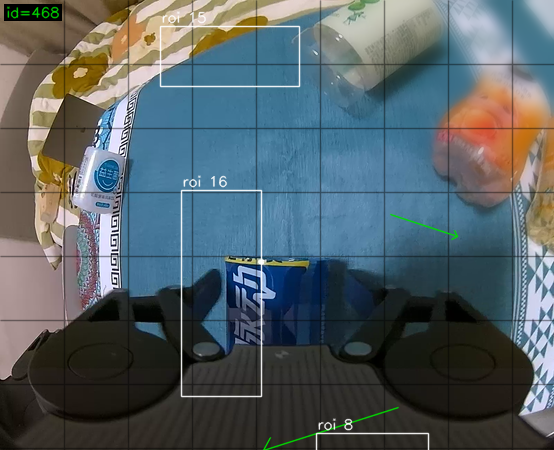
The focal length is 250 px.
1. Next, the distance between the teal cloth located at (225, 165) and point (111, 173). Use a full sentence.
A straight line from the teal cloth located at (225, 165) to point (111, 173) would be 15.9 centimetres long.
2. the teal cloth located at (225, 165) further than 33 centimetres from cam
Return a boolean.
false
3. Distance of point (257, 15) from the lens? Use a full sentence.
Looking through the camera, point (257, 15) is about 49.0 centimetres away.
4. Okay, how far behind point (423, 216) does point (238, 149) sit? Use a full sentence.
In this image, point (238, 149) is behind point (423, 216) by roughly 6.6 centimetres.
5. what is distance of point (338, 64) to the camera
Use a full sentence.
The z-distance from the camera to point (338, 64) is 15.1 centimetres.
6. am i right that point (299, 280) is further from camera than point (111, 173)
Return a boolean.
false
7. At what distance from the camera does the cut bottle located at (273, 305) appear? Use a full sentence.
From the viewpoint of this photo, the cut bottle located at (273, 305) is 11.2 centimetres away.
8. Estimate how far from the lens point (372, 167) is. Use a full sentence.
The range from the camera to point (372, 167) is 17.0 centimetres.
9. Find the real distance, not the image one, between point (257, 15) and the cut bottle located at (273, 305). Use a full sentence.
The distance from point (257, 15) to the cut bottle located at (273, 305) is 64.3 centimetres.
